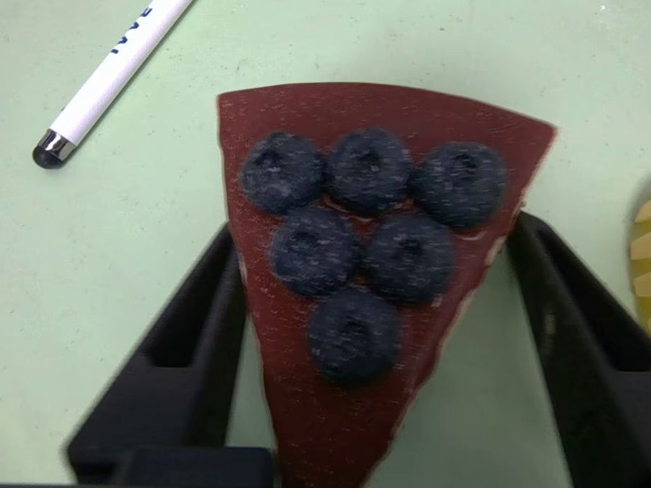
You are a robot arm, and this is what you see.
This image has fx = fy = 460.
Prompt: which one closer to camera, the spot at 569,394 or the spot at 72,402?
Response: The spot at 569,394

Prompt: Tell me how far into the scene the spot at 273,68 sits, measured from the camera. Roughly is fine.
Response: 15 centimetres

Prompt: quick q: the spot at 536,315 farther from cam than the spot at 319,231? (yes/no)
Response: Yes

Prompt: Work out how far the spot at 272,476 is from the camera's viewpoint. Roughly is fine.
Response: 6 centimetres

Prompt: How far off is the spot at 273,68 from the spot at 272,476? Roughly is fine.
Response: 13 centimetres

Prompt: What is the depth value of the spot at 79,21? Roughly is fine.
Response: 17 centimetres

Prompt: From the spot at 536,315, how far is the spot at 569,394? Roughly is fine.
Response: 2 centimetres

